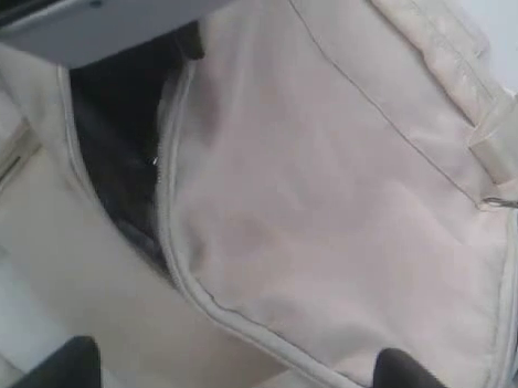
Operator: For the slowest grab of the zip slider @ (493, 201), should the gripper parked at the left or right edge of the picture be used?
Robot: left
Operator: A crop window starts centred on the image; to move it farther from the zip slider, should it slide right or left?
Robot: left
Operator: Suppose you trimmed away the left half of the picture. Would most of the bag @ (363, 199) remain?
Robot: yes
